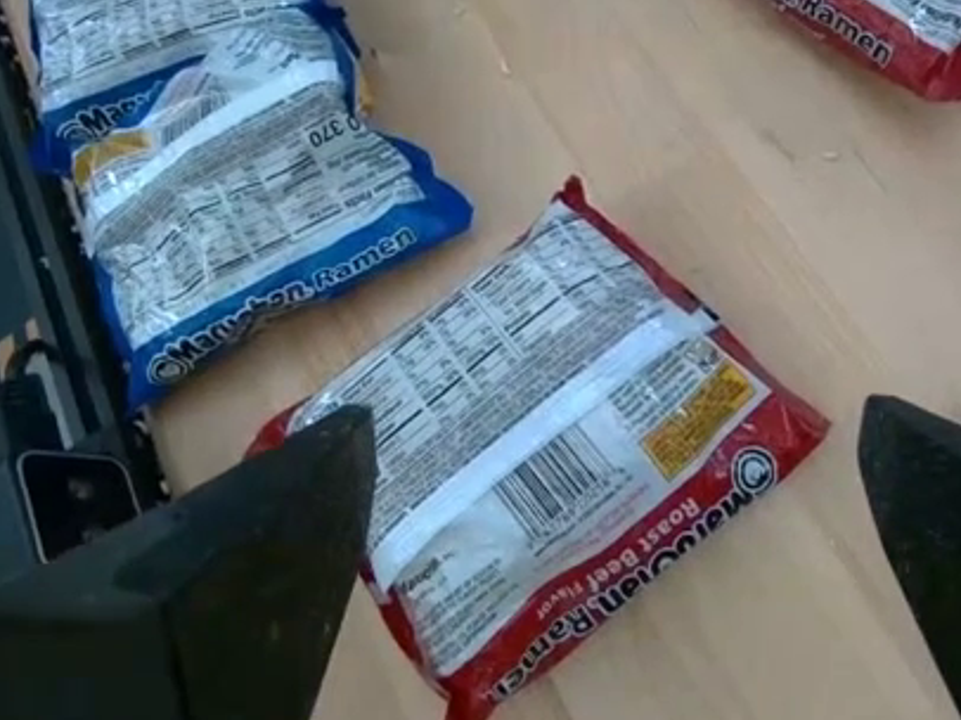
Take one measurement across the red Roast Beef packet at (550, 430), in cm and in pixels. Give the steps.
Actual span: about 12.1 cm
Opposite edges: (368, 580), (702, 305)
Span in pixels = sqrt((702 - 368)^2 + (580 - 305)^2) = 433 px
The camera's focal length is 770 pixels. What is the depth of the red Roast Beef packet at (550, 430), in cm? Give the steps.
Distance = focal length * actual span / span in pixels = 770 * 12.1 / 433 = 21.5 cm
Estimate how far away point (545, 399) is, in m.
0.21
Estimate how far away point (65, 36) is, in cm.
30.0
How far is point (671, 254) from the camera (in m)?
0.26
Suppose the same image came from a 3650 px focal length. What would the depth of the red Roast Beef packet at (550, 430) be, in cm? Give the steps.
Distance = focal length * actual span / span in pixels = 3650 * 12.1 / 433 = 102.0 cm
